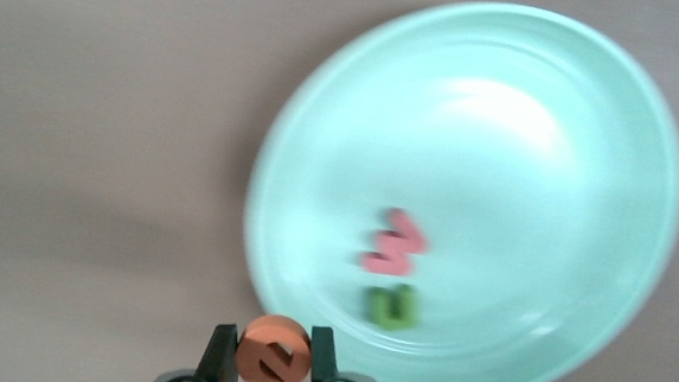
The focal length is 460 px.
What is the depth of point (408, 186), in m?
0.228
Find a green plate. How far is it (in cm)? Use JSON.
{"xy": [540, 80], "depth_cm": 20.9}
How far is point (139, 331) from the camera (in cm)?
25.0
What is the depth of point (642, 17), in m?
0.213
